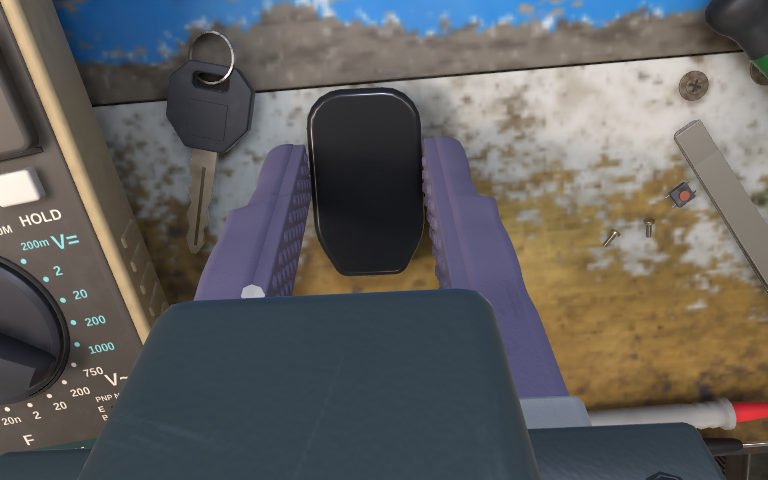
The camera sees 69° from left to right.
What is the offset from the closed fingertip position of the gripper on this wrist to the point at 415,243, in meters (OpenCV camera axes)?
(0.015, 0.023, 0.003)

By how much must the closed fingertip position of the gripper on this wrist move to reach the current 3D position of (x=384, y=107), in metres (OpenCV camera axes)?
(0.006, -0.016, -0.007)

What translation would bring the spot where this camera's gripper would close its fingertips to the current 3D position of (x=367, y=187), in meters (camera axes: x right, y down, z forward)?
(0.000, 0.006, -0.001)

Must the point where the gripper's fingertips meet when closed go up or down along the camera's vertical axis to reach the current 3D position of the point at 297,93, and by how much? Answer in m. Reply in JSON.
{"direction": "up", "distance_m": 0.024}

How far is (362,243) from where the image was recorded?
17.0 cm

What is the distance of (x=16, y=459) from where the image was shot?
0.208ft

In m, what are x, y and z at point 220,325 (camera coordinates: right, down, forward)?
(-0.014, 0.007, 0.048)

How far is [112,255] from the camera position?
0.140 meters

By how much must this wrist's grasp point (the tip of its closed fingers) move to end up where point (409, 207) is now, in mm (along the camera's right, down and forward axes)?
(13, 12, 0)

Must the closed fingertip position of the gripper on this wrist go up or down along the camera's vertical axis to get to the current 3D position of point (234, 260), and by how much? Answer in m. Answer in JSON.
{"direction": "down", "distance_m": 0.026}

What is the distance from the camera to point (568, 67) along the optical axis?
17.2 centimetres

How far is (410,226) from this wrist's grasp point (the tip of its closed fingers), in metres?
0.023

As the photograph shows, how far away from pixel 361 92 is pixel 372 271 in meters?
0.054

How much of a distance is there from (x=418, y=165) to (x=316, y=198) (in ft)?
0.105

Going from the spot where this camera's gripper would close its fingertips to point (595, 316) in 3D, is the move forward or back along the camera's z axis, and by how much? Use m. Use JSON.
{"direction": "forward", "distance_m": 0.024}

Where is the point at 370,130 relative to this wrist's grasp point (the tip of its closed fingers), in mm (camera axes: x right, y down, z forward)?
(1, -10, -5)

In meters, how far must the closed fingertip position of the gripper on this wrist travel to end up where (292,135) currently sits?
0.028

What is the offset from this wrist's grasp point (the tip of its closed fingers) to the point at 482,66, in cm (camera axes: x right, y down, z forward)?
(3.6, -3.2, 0.5)

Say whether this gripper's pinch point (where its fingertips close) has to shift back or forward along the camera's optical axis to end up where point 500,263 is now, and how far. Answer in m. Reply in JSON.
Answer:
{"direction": "back", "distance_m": 0.060}

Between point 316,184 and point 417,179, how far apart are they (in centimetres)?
3.0
